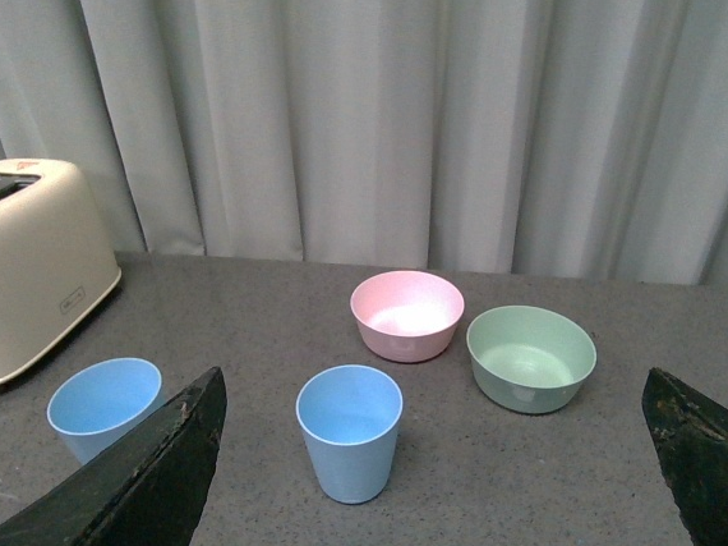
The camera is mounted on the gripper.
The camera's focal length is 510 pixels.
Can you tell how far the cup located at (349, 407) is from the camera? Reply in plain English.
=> From where the picture was taken, the cup located at (349, 407) is about 41.0 centimetres away.
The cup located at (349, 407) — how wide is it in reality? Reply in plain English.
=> The cup located at (349, 407) has a width of 7.1 centimetres.
